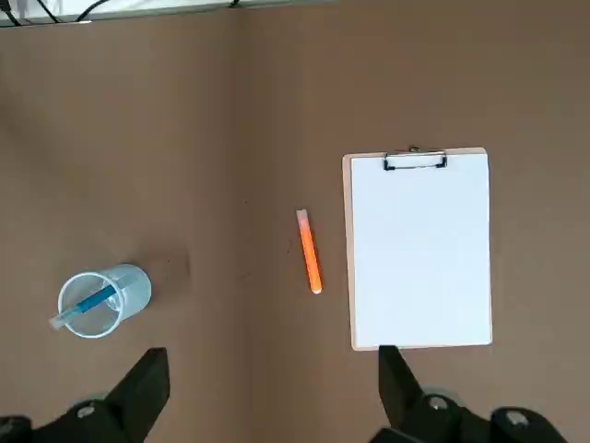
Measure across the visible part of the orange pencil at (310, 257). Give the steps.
Real size ≈ 13.5 cm
Edges: (301, 209), (317, 293)
Size in the image = sqrt((317 - 301)^2 + (293 - 209)^2) = 86 px
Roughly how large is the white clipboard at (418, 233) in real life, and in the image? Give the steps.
Real size ≈ 30.8 cm
Edges: (414, 152), (424, 347)
Size in the image = sqrt((424 - 414)^2 + (347 - 152)^2) = 195 px
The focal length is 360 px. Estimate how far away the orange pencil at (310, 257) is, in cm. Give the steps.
Depth = focal length * real size / size in the image = 360 * 13.5 / 86 = 56.5 cm
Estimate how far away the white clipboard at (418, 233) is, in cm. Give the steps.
Depth = focal length * real size / size in the image = 360 * 30.8 / 195 = 56.9 cm
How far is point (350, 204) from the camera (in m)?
0.560
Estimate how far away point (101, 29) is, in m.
0.563
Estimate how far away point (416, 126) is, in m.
0.556
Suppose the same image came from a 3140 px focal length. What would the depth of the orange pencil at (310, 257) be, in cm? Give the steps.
Depth = focal length * real size / size in the image = 3140 * 13.5 / 86 = 492.9 cm
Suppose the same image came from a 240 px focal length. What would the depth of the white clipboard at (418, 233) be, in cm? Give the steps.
Depth = focal length * real size / size in the image = 240 * 30.8 / 195 = 37.9 cm
